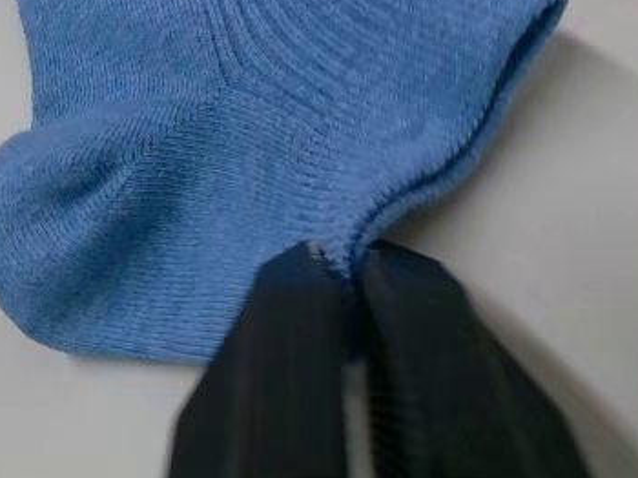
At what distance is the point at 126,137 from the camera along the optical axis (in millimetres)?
119

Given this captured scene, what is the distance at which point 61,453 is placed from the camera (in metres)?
0.117

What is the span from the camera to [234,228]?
11.4 centimetres

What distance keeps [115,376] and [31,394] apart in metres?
0.018

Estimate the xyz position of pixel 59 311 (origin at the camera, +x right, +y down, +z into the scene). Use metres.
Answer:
(-0.044, 0.012, 0.118)

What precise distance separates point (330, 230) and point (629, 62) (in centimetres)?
5.0

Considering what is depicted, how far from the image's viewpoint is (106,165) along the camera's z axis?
0.118 m

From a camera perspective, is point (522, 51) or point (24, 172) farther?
point (24, 172)

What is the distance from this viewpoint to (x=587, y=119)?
0.103 m

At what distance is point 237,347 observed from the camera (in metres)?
0.075

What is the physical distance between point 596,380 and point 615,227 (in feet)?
0.068

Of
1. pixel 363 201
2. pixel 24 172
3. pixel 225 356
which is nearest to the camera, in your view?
pixel 225 356

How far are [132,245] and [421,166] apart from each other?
0.051 m

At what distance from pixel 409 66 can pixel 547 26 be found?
0.067ft

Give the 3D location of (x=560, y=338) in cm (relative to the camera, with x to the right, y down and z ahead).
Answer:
(3.2, 1.3, 9.7)

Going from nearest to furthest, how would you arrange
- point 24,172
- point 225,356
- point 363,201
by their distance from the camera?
point 225,356
point 363,201
point 24,172

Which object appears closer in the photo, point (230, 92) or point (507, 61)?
point (507, 61)

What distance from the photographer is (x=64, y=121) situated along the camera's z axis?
132mm

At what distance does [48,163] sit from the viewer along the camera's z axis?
12.0cm

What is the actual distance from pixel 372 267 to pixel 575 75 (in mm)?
44

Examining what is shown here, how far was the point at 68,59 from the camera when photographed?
139 millimetres

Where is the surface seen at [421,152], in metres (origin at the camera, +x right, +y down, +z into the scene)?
(0.014, -0.012, 0.100)

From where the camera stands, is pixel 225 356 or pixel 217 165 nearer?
pixel 225 356
